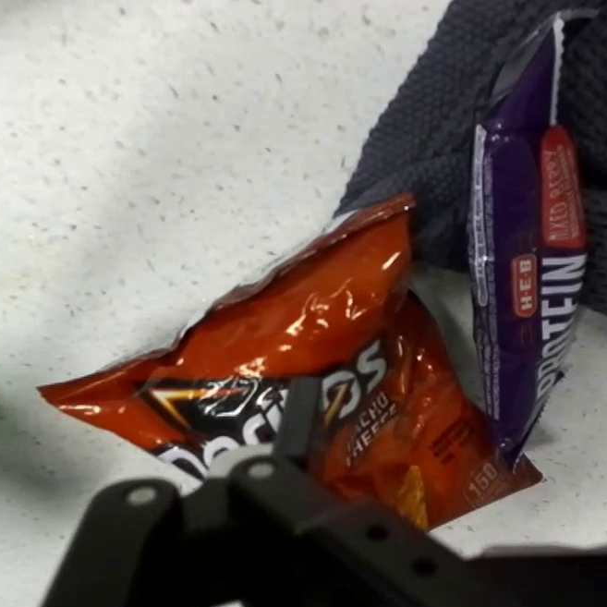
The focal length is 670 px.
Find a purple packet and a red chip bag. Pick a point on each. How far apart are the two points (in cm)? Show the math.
Purple packet: pixel (526, 220), depth ≈ 18.6 cm
Red chip bag: pixel (329, 320), depth ≈ 19.6 cm
Gap in the image plane ≈ 6.1 cm
Depth gap = 19.6 - 18.6 = 1.0 cm
Total distance = √(gap in the image plane² + depth gap²) = √(6.1² + 1.0²) = 6.2 cm
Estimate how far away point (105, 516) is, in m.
0.101
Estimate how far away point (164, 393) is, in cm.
20.4
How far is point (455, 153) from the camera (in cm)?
21.2
